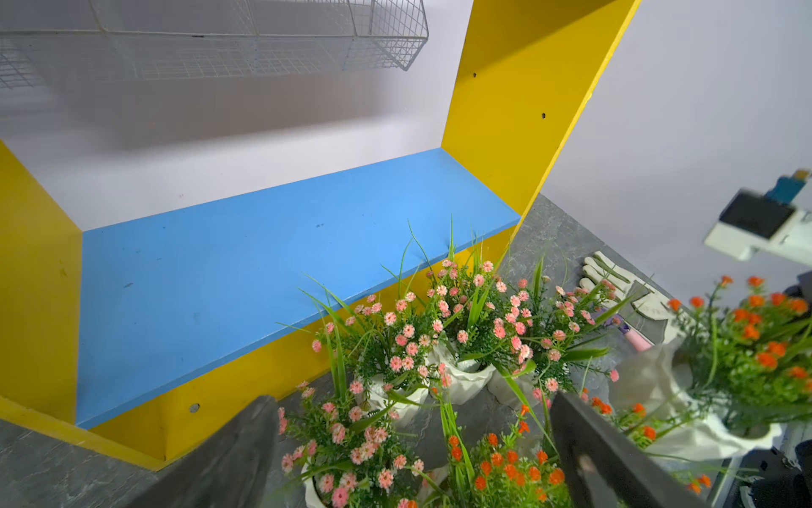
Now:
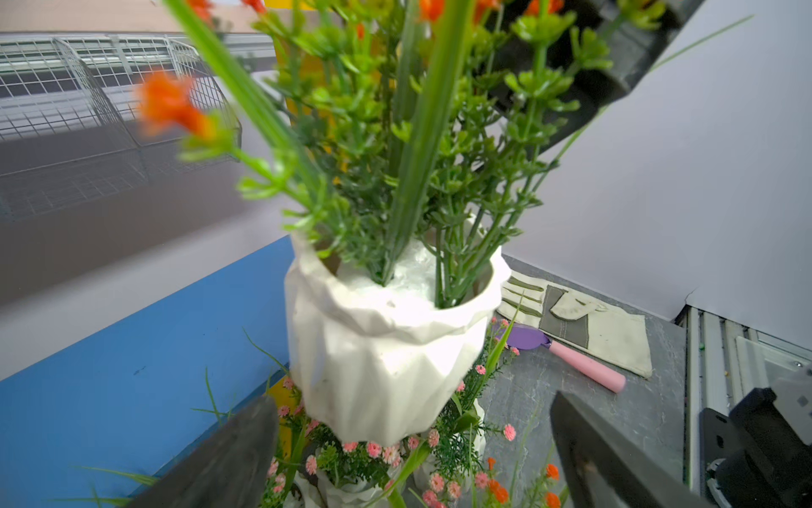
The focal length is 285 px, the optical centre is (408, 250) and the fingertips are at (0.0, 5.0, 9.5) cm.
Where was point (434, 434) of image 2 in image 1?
[556, 353]
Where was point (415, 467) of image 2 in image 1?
[530, 370]
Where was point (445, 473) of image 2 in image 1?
[559, 381]
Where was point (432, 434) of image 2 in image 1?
[549, 352]
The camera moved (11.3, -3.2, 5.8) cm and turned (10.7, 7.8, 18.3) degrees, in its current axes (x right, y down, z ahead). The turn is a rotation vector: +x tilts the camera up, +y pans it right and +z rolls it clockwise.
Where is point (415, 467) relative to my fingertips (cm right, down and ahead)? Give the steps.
In image 1: (530, 370)
Lens distortion: small
With the camera's turn undone = (530, 370) rotated by (-10.7, -7.8, -18.3) degrees = (535, 387)
Parallax in x = 535 − 415 = 120 px
Pixels from centre = 535 − 408 = 127 px
Depth = (focal length × move right − pixels from centre × move ahead) / parallax = (285 × 11.3 − 127 × 5.8) / 120 = (3220.5 − 736.6) / 120 = 2483.9 / 120 = 20.7 cm
Right of the camera ≈ 0.5 cm
Down from the camera ≈ 14.8 cm
Offset = (right, down, depth) − fingertips = (0.5, 14.8, 20.7) − (0.0, 5.0, 9.5) = (0.5, 9.8, 11.2) cm
Between the fingers? no
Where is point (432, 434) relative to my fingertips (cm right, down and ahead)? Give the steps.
In image 1: (549, 352)
Lens distortion: small
With the camera's turn undone = (549, 352) rotated by (-10.7, -7.8, -18.3) degrees = (545, 361)
Parallax in x = 545 − 432 = 113 px
Pixels from centre = 545 − 408 = 137 px
Depth = (focal length × move right − pixels from centre × move ahead) / parallax = (285 × 11.3 − 137 × 5.8) / 113 = (3220.5 − 794.6) / 113 = 2425.9 / 113 = 21.5 cm
Right of the camera ≈ 1.8 cm
Down from the camera ≈ 13.1 cm
Offset = (right, down, depth) − fingertips = (1.8, 13.1, 21.5) − (0.0, 5.0, 9.5) = (1.8, 8.1, 12.0) cm
Between the fingers? no
